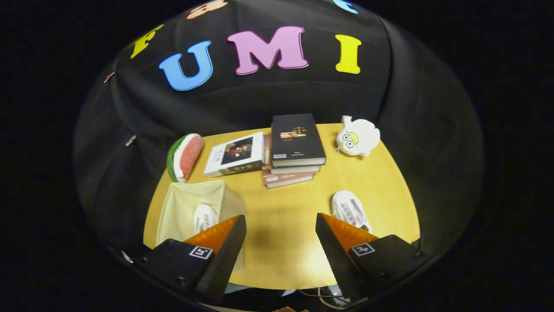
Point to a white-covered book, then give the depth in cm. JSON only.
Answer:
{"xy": [236, 154], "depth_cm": 53.4}

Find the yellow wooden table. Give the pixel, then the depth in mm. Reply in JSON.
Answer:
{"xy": [285, 255], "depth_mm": 314}

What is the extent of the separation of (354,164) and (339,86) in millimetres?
519

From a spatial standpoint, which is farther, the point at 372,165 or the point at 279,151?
the point at 372,165

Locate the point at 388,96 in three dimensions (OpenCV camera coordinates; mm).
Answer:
(730, -505, 658)

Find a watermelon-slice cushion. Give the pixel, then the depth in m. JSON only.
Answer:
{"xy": [186, 156], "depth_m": 0.529}

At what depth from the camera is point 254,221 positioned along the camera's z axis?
0.403m

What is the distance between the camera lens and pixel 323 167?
52.1cm

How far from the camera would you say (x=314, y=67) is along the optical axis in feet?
1.806

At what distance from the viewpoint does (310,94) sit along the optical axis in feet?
2.238

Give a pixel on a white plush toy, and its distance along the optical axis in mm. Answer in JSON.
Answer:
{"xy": [358, 136], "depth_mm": 478}

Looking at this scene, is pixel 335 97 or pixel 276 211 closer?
pixel 276 211

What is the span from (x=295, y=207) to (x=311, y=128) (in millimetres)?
323

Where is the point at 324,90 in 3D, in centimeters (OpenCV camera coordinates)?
(24.2, -44.8, 66.2)

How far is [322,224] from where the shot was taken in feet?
0.401

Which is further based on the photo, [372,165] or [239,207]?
[372,165]

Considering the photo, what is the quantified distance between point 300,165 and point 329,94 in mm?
554

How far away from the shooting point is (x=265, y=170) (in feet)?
1.608

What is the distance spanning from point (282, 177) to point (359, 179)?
279 mm

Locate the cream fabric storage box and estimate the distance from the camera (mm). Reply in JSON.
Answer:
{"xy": [186, 208], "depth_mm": 379}

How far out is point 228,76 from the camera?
21.81 inches

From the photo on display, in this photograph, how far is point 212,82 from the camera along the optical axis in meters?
0.564
